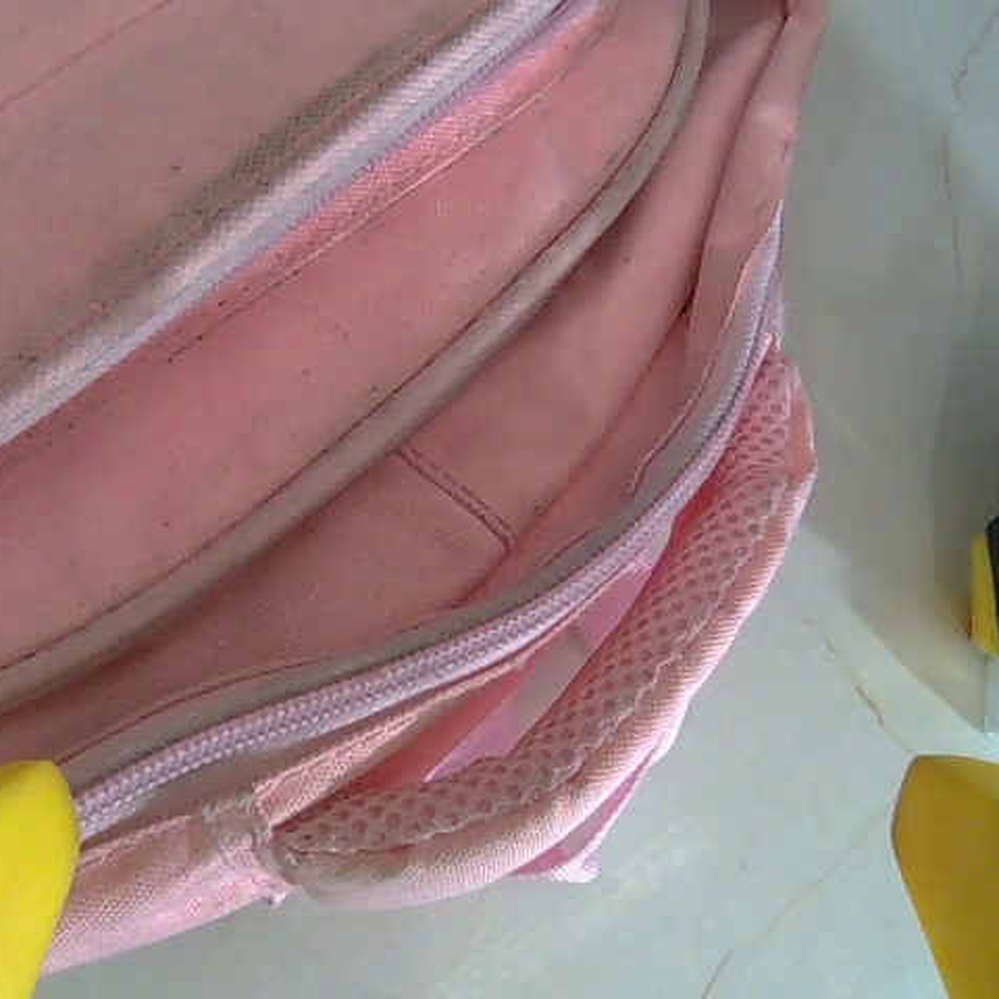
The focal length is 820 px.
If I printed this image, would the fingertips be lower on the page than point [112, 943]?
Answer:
no
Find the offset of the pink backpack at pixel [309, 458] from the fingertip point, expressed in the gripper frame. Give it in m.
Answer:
0.028 meters left / 0.020 meters up / 0.050 meters forward
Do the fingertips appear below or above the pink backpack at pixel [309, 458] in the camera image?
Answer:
below
